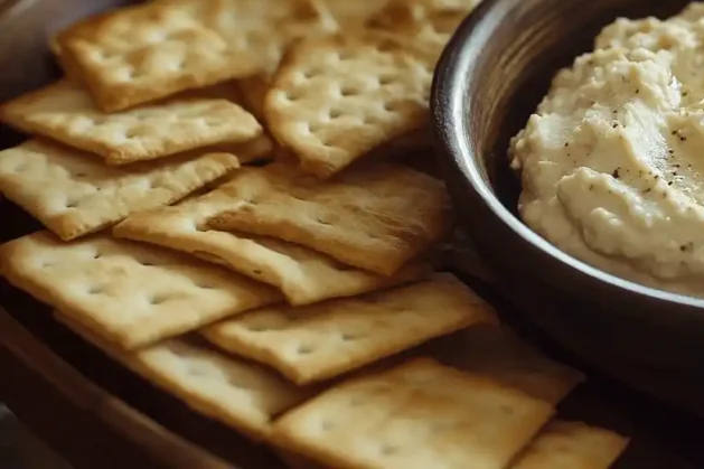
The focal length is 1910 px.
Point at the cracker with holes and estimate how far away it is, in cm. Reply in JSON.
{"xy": [253, 249], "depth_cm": 37.0}
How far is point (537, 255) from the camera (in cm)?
34.4
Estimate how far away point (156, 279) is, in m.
0.367
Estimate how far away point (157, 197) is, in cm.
38.9
